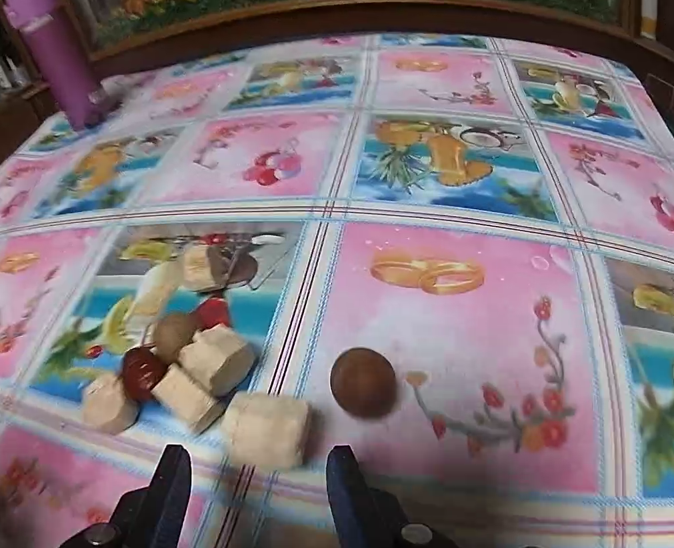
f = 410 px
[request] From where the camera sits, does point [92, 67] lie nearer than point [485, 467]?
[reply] No
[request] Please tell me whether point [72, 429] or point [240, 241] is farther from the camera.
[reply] Point [240, 241]
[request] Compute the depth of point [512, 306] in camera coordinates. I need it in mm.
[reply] 172 mm
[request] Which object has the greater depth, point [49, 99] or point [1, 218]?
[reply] Point [49, 99]
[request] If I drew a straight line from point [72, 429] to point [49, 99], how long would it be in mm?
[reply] 1470 mm
